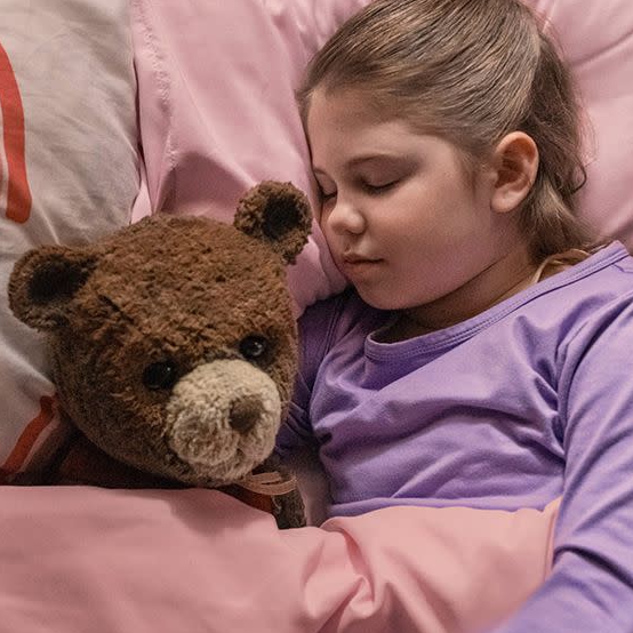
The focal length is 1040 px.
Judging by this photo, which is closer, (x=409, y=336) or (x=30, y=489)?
(x=30, y=489)

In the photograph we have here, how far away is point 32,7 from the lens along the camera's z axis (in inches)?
34.5

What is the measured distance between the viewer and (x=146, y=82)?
94cm

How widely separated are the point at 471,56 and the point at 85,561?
0.57m

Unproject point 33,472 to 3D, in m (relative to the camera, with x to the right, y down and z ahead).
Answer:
(-0.23, 0.13, 0.86)

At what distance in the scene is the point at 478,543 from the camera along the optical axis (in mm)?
828

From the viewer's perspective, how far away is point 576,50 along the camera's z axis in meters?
1.03

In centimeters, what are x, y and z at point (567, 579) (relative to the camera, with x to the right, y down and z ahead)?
(19, 20, 79)

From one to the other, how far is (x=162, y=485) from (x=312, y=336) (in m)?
0.28

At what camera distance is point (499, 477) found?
91cm

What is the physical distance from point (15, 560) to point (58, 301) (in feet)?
0.62

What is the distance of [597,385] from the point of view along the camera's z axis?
2.81ft

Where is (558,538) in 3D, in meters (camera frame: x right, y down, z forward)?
(0.19, 0.18, 0.82)

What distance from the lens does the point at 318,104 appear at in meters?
0.99

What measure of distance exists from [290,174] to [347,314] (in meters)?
0.17

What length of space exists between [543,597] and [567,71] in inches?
20.8

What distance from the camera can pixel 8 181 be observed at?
0.83 m

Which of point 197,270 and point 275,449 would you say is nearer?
point 197,270

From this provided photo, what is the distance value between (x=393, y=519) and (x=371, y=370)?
0.18 metres

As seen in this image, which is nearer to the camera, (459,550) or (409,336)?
(459,550)

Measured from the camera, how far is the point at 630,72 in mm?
1012
